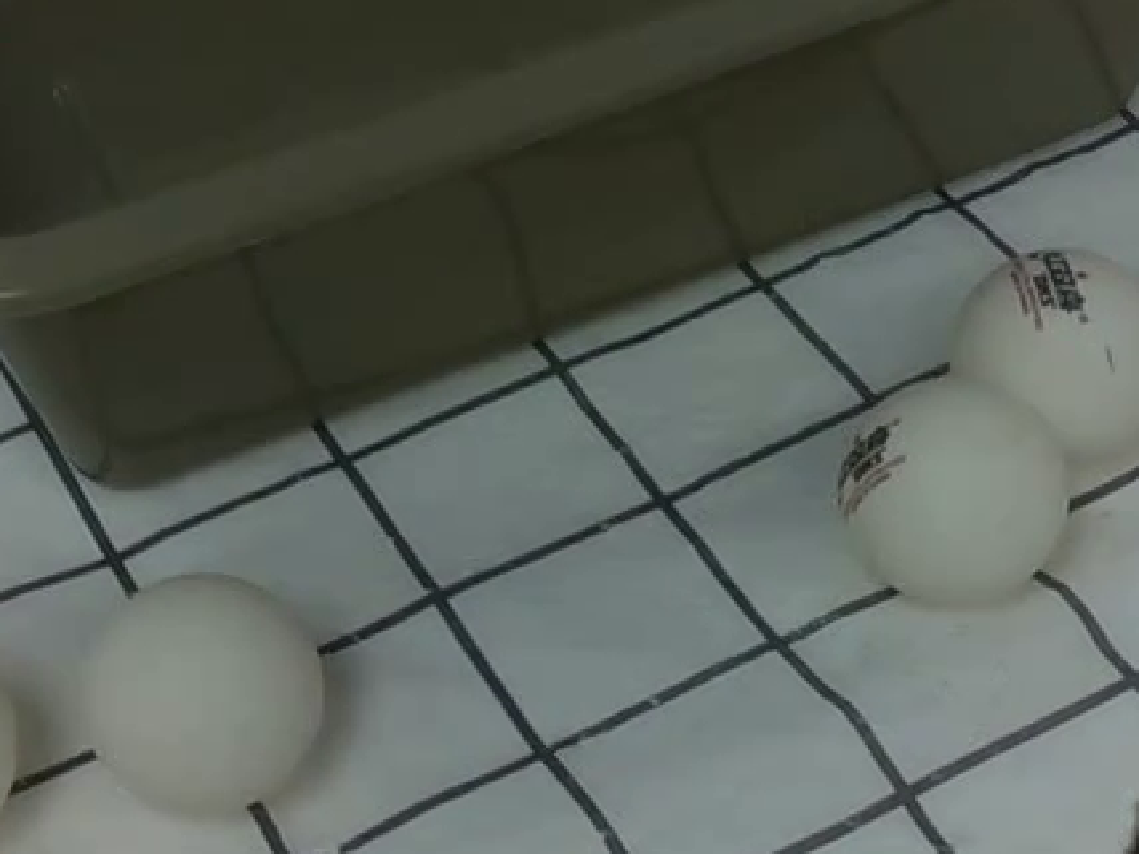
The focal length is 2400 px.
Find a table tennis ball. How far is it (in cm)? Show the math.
Pixel: (959, 469)
Endpoints: (855, 439), (1049, 550)
Apparent size = √((1049 − 855)² + (550 − 439)²) = 224 px
Physical size ≈ 3.8 cm
Distance from the camera = focal length × physical size / apparent size = 2400 × 3.8 / 224 = 40.7 cm
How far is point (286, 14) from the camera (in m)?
0.538
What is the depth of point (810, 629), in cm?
42.4
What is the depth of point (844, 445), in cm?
45.3
